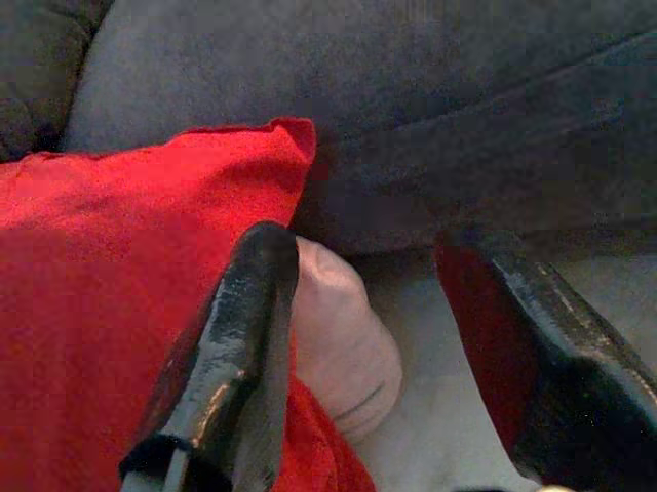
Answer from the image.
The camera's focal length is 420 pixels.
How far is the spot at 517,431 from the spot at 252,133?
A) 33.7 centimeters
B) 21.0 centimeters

B

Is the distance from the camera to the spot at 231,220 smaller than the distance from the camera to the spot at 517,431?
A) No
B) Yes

A

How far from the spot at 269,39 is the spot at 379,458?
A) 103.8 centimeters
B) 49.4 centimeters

B

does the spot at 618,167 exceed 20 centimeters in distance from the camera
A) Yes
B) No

A

